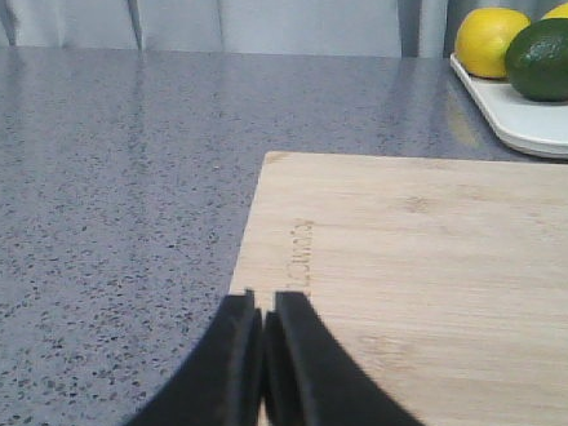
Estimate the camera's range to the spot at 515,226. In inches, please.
11.7
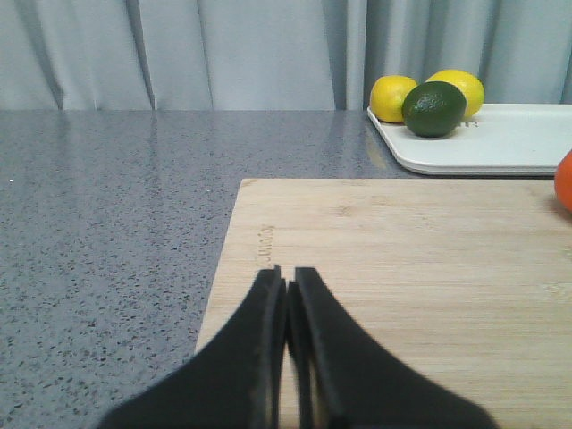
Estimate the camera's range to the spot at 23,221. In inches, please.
13.4
